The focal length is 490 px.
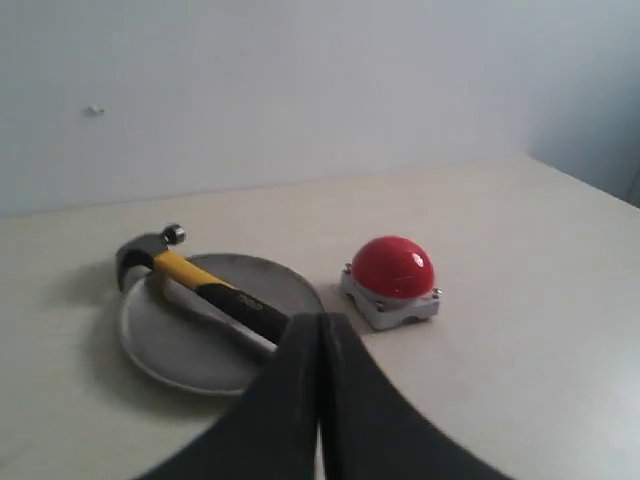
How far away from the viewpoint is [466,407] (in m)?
0.45

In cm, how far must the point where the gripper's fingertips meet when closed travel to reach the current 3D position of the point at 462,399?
38.2

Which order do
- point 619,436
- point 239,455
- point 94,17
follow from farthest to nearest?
point 94,17 > point 619,436 > point 239,455

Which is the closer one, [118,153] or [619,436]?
[619,436]

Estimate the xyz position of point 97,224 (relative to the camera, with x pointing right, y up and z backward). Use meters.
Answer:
(-0.274, -0.008, -0.616)

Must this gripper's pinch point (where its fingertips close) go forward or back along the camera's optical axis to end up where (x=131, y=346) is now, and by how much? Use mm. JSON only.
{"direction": "forward", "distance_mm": 313}

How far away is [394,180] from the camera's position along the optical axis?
87.5 centimetres

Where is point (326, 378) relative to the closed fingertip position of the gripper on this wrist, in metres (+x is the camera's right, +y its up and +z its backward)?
(0.000, 0.001, 0.026)

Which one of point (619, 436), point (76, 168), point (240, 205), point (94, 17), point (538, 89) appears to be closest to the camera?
point (619, 436)

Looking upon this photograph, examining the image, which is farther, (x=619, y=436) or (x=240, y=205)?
(x=240, y=205)

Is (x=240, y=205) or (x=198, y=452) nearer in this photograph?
(x=198, y=452)

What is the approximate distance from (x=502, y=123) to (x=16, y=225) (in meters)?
0.86

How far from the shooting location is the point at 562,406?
1.516ft

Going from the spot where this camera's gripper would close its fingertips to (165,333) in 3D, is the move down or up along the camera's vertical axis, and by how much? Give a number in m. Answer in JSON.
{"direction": "down", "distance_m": 0.078}

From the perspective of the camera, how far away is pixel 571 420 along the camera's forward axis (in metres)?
0.45

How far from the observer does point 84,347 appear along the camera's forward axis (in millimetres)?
444

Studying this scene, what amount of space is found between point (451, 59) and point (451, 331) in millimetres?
499

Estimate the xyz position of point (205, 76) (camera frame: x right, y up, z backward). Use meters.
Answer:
(-0.145, 0.182, -0.635)

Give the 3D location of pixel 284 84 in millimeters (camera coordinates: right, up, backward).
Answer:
(-47, 189, -699)

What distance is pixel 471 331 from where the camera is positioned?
1.769 feet

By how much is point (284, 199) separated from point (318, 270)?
18.5 centimetres

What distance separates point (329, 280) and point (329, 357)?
491 millimetres

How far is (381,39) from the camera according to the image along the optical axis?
2.437 ft

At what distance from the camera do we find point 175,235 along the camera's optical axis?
562mm

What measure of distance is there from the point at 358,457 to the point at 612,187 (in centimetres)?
154.2

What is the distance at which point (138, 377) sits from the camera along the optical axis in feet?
1.39

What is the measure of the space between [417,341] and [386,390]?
17.73 inches
